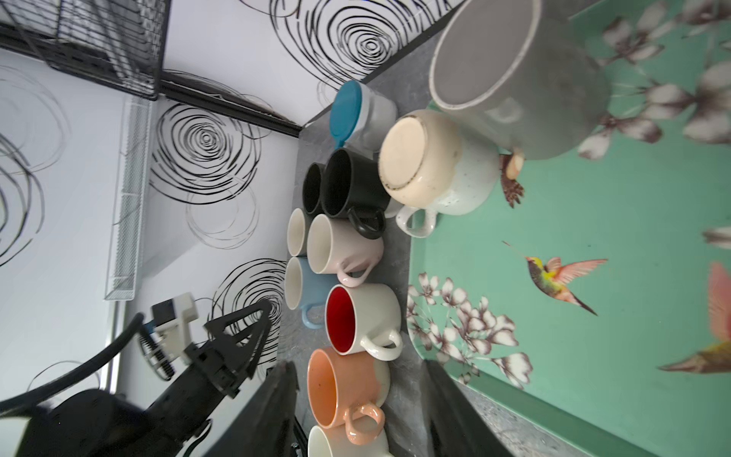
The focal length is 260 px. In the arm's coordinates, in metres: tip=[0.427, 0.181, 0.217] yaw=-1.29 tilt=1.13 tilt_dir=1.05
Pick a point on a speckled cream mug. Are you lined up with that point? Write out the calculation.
Speckled cream mug: pixel (438, 162)
Spot straight below the gripper: (560, 330)
Gap right in the picture ≈ -0.038 m
Gap up in the picture ≈ 0.129 m
Picture right, in the arm's axes = (cos(yaw), sin(yaw)) = (cos(-1.29), sin(-1.29)) = (0.277, -0.961)
Picture up, in the arm's axes = (-sin(yaw), cos(yaw)) = (0.961, 0.277)
Move = gap right × picture right + gap up × picture up = -0.038 × (0.277, -0.961) + 0.129 × (0.961, 0.277) = (0.113, 0.072) m
New position = tip + move = (0.427, 0.181) + (0.113, 0.072) = (0.540, 0.253) m
Distance to move = √(0.113² + 0.072²) = 0.134 m
Lined up (within 0.02 m)? 0.134 ≥ 0.02, so no
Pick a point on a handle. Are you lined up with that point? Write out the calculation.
Handle: pixel (387, 354)
Spot straight below the gripper: (560, 330)
Gap right in the picture ≈ -0.162 m
Gap up in the picture ≈ -0.038 m
Picture right, in the arm's axes = (cos(yaw), sin(yaw)) = (cos(-1.29), sin(-1.29)) = (0.277, -0.961)
Picture up, in the arm's axes = (-sin(yaw), cos(yaw)) = (0.961, 0.277)
Move = gap right × picture right + gap up × picture up = -0.162 × (0.277, -0.961) + (-0.038) × (0.961, 0.277) = (-0.081, 0.145) m
New position = tip + move = (0.427, 0.181) + (-0.081, 0.145) = (0.346, 0.326) m
Distance to move = √((-0.081)² + 0.145²) = 0.166 m
Lined up (within 0.02 m)? 0.166 ≥ 0.02, so no
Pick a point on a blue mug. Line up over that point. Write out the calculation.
Blue mug: pixel (308, 286)
Spot straight below the gripper: (560, 330)
Gap right in the picture ≈ -0.300 m
Gap up in the picture ≈ 0.039 m
Picture right, in the arm's axes = (cos(yaw), sin(yaw)) = (cos(-1.29), sin(-1.29)) = (0.277, -0.961)
Picture up, in the arm's axes = (-sin(yaw), cos(yaw)) = (0.961, 0.277)
Move = gap right × picture right + gap up × picture up = -0.300 × (0.277, -0.961) + 0.039 × (0.961, 0.277) = (-0.046, 0.299) m
New position = tip + move = (0.427, 0.181) + (-0.046, 0.299) = (0.381, 0.480) m
Distance to move = √((-0.046)² + 0.299²) = 0.303 m
Lined up before the move (within 0.02 m)? 0.303 ≥ 0.02, so no
